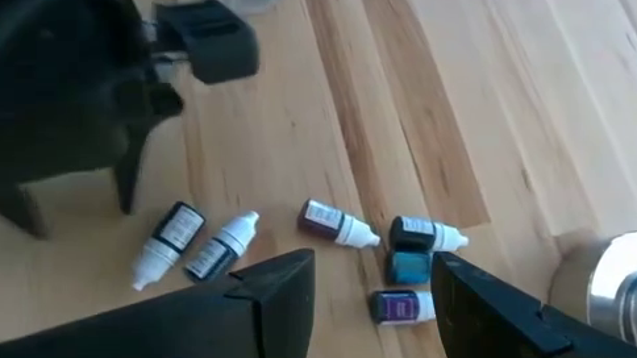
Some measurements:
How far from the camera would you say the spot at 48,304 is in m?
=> Around 0.213 meters.
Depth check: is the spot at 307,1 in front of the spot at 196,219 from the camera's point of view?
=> No.
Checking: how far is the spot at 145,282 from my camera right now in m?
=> Around 0.215 meters.
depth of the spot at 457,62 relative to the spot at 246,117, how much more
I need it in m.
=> Around 0.054 meters.
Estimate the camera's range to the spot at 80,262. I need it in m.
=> Around 0.223 meters.
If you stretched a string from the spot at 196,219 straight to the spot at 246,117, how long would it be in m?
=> Around 0.077 meters.
